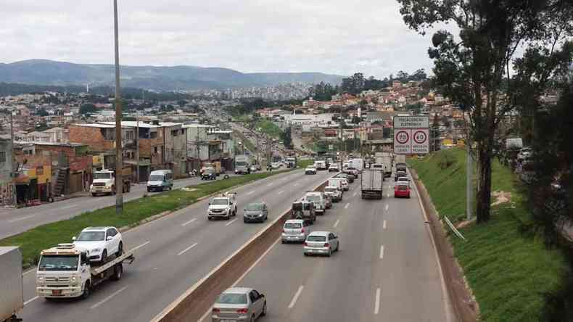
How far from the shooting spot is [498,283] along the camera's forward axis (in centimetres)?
2391

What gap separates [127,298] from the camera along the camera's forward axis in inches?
965

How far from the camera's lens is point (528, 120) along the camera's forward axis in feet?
39.1

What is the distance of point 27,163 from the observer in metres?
65.2

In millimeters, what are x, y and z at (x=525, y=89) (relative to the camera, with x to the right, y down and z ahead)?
(11118, -3324, 33000)

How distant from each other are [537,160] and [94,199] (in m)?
55.4

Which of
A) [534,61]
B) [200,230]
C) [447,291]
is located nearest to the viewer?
[447,291]

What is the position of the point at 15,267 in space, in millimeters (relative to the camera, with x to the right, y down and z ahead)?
(-7483, 2955, 19594)

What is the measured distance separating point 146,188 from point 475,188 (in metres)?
38.8

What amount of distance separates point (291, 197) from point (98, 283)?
38826mm

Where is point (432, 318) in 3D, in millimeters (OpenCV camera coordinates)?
(4642, 4988, 22531)

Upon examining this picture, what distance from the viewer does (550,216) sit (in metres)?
10.0

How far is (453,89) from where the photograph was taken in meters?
36.2

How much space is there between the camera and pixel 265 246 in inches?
1469

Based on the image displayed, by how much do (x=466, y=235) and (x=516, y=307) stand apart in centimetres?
1541

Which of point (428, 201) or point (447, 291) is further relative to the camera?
point (428, 201)

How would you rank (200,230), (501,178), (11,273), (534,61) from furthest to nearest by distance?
(501,178), (200,230), (534,61), (11,273)

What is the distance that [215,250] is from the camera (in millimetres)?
35156

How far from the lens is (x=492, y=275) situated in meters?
25.5

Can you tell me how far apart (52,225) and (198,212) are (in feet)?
42.9

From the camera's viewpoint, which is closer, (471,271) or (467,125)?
(471,271)

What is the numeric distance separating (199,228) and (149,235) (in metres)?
4.21
